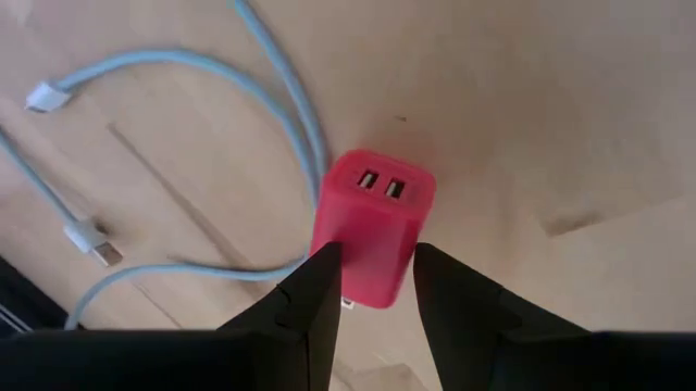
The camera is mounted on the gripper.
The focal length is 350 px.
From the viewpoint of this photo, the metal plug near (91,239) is 19 cm away.
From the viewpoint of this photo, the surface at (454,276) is 8 cm away.
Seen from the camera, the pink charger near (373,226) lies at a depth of 10 cm.
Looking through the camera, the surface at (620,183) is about 11 cm away.
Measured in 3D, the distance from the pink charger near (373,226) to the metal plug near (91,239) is 17 cm.
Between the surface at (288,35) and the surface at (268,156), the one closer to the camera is the surface at (288,35).
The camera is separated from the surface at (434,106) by 11 cm.
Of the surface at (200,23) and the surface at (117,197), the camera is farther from the surface at (117,197).
